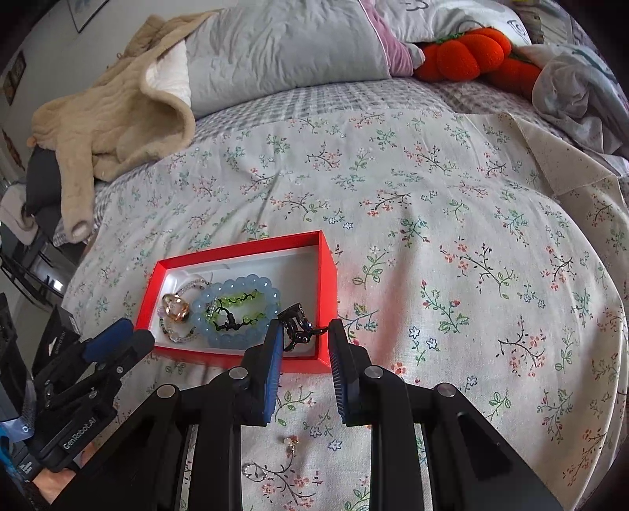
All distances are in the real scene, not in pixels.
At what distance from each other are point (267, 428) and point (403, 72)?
778 mm

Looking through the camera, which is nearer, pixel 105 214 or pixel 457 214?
pixel 457 214

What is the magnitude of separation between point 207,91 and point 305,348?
747mm

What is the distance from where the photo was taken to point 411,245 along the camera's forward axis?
0.209 meters

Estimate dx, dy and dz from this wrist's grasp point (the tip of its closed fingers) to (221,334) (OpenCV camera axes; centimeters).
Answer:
(-6.6, 1.5, 3.9)

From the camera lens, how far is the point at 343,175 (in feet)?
1.055

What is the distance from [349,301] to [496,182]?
27.3 cm

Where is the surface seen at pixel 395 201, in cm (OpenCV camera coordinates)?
(9.7, -7.1, 24.7)

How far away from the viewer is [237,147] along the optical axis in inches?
15.02

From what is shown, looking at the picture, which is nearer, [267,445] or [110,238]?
[267,445]

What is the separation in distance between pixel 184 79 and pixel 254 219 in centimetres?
59.4

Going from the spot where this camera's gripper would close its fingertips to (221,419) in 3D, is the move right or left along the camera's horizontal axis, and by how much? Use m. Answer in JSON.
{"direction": "left", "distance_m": 0.026}

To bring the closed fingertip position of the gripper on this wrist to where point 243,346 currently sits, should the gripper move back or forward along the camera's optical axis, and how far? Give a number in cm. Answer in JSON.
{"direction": "forward", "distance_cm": 2.7}

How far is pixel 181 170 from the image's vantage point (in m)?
0.420

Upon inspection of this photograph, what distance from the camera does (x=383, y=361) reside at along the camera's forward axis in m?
0.162

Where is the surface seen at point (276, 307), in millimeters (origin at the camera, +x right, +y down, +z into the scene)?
(-22, 28, 163)

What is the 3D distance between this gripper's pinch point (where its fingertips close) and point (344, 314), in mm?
73

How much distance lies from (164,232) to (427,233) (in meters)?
0.372

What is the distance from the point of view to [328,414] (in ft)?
0.496

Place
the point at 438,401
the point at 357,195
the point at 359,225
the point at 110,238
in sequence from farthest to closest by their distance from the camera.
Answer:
the point at 110,238, the point at 357,195, the point at 359,225, the point at 438,401

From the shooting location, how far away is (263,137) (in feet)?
1.225

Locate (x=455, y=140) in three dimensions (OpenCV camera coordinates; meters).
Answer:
(0.228, -0.193, 0.284)

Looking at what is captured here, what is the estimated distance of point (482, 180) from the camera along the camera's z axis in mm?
258

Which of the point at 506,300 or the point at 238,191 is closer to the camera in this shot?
the point at 506,300

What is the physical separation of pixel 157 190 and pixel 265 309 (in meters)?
0.458

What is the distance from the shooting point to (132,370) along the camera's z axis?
0.693 ft

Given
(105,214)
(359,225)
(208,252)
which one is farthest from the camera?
(105,214)
